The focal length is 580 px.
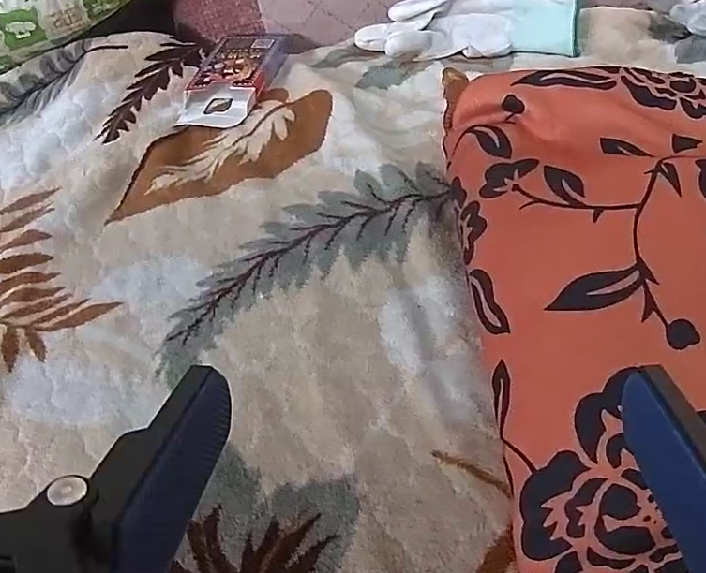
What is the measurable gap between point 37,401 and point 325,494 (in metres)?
0.16

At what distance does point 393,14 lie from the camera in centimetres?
40.4

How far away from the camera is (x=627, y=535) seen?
0.14m

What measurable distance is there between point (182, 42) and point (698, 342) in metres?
0.45

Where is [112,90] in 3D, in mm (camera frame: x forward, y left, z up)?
(422, 202, 154)

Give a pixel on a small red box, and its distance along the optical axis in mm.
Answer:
[237, 67], 415 mm

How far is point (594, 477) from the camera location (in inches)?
6.13

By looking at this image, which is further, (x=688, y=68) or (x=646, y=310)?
(x=688, y=68)

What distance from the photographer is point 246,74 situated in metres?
0.40

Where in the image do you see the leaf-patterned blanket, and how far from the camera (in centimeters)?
[284, 278], 28.9 centimeters

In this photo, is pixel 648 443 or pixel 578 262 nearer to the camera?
pixel 648 443

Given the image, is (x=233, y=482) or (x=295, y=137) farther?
(x=295, y=137)

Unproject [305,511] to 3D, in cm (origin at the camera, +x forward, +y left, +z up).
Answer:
(21.1, 2.0, -8.8)

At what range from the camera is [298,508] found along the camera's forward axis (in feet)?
0.70

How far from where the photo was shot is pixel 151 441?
9.2 cm

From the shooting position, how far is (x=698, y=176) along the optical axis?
0.20 m

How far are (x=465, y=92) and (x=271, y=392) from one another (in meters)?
0.17

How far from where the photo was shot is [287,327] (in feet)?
0.89

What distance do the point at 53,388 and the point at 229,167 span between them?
17.3 centimetres
